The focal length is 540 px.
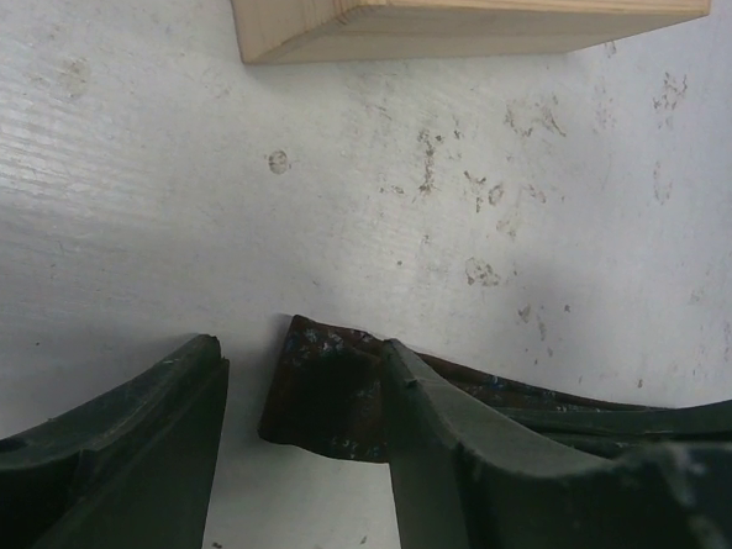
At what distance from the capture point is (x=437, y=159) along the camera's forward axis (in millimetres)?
198

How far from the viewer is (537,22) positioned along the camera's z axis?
154mm

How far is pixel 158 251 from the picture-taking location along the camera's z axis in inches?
5.39

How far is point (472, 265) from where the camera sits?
8.48 inches

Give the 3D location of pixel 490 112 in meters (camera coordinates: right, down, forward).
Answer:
(0.048, -0.063, 0.214)

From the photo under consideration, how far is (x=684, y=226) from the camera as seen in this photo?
0.33 meters

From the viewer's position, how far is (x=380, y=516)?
0.20 metres

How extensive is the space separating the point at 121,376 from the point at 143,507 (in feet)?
0.21

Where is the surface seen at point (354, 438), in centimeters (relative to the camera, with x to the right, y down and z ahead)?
(-0.4, 5.2, 16.9)

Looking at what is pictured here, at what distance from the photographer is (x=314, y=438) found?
0.16 meters

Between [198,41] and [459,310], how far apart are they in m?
0.13

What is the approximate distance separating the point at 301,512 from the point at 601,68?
0.23 m

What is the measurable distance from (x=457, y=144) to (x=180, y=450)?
0.492 ft

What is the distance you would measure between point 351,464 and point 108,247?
0.364 feet

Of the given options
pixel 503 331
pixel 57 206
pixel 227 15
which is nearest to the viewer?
pixel 57 206

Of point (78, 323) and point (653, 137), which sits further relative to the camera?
point (653, 137)

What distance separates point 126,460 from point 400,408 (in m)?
0.05

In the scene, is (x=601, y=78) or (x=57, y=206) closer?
(x=57, y=206)

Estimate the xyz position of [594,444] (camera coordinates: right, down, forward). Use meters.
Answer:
(0.069, 0.052, 0.168)

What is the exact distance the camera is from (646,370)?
320 mm

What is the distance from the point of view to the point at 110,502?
0.07m

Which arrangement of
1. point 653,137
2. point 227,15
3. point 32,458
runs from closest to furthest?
point 32,458
point 227,15
point 653,137

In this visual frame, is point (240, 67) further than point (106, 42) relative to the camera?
Yes
